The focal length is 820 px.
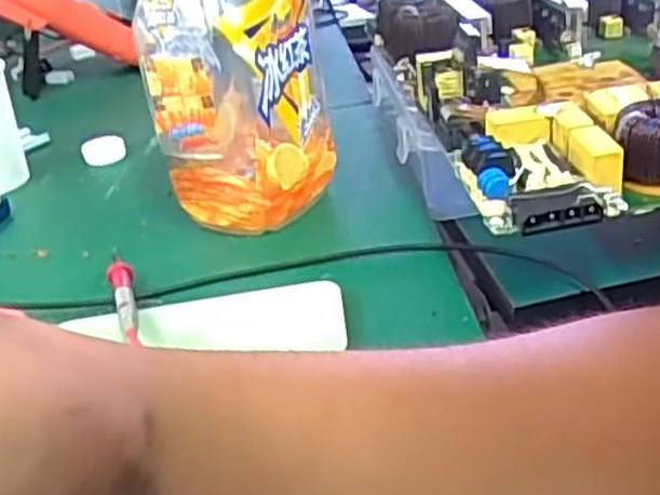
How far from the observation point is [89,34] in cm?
86.5

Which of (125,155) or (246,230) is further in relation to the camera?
(125,155)

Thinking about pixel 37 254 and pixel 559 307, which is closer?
pixel 559 307

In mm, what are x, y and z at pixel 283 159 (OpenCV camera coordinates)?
(-26, -51, 486)

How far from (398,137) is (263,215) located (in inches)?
4.55

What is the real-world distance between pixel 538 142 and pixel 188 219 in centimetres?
23.1

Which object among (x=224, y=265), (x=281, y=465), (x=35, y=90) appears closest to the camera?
(x=281, y=465)

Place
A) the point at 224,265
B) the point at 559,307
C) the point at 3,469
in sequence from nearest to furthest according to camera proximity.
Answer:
the point at 3,469 → the point at 559,307 → the point at 224,265

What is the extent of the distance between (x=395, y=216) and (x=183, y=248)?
13.1cm

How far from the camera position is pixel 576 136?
39.0cm

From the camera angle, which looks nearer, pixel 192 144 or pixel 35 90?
pixel 192 144

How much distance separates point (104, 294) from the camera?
0.460m

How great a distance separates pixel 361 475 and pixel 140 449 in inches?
2.18

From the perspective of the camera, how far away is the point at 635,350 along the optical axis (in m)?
0.259

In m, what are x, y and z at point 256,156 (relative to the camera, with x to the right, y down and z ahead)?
(-0.040, -0.052, 0.475)

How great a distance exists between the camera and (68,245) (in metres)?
0.536

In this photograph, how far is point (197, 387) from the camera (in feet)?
0.588

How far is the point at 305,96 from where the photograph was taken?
50.2 cm

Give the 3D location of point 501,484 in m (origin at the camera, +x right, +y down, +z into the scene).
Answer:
(0.045, 0.062, 0.208)

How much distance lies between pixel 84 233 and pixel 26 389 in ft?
1.357

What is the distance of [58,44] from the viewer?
0.997 meters

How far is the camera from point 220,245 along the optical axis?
19.94 inches

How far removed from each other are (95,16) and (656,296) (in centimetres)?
63.7
